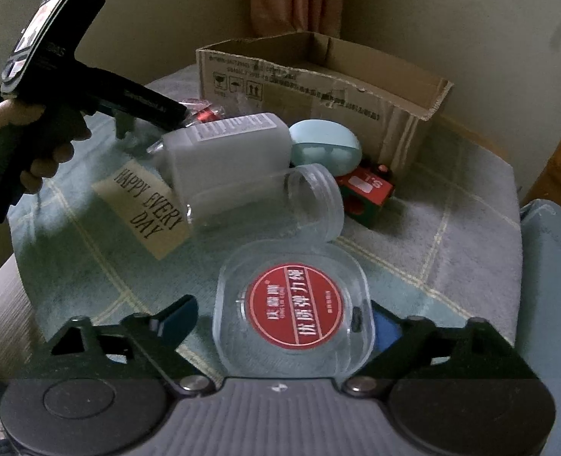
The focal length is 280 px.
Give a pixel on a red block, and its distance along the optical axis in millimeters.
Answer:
[367,195], 198 millimeters

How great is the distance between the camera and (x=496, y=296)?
17.8 centimetres

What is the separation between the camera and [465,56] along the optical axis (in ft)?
1.897

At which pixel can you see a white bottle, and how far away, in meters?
[228,149], 0.170 meters

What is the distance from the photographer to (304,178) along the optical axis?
0.582 feet

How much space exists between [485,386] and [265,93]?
0.274 m

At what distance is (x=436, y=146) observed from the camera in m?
0.316

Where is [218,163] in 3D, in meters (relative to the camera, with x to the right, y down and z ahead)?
(-0.039, -0.041, 0.171)

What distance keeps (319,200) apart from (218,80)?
205mm

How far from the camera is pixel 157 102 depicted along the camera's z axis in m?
0.173

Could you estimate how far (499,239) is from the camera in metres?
0.220

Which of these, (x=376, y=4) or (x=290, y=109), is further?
(x=376, y=4)

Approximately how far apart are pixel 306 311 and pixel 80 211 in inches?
8.17

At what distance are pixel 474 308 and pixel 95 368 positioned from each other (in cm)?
22.7

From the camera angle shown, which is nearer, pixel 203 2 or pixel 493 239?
pixel 493 239

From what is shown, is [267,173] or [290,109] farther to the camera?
[290,109]

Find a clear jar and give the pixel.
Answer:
[266,202]

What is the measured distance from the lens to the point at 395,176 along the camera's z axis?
225 millimetres

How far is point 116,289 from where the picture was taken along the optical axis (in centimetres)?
16.0

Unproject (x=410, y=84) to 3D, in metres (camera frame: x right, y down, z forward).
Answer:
(0.202, -0.225, 0.366)

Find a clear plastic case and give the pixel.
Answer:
(294, 317)
